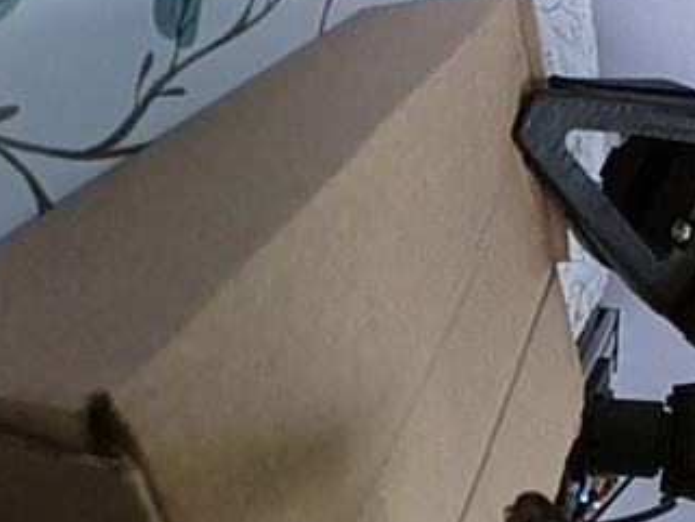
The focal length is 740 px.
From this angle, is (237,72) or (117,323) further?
(237,72)

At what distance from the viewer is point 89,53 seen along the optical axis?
0.120 meters

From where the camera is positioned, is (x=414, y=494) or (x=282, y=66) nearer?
(x=414, y=494)

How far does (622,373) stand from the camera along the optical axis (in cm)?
79.6

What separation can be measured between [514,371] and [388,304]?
7.5cm

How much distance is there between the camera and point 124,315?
0.250 feet

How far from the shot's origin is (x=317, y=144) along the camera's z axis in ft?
0.367

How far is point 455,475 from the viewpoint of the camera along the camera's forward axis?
14.0 cm

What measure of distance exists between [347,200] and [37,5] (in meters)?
0.061

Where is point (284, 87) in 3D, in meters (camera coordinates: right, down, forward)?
(-0.012, -0.035, 0.147)

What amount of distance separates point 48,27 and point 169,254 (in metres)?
0.052

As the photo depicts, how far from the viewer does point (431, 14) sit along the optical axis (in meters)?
0.179

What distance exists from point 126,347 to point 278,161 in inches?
1.86

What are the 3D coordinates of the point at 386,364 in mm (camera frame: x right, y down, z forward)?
(6, 16, 113)

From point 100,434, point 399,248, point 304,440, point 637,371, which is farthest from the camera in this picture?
point 637,371

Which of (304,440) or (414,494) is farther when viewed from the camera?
(414,494)

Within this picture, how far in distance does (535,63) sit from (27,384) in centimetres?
17.5

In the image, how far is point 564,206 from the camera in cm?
21.4

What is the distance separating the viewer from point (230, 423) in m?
0.078

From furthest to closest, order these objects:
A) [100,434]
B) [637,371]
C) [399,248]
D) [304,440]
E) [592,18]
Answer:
1. [637,371]
2. [592,18]
3. [399,248]
4. [304,440]
5. [100,434]

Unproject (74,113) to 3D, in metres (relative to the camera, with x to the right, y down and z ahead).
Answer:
(-0.046, -0.025, 0.117)

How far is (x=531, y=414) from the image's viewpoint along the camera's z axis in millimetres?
193

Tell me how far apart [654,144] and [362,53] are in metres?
0.119
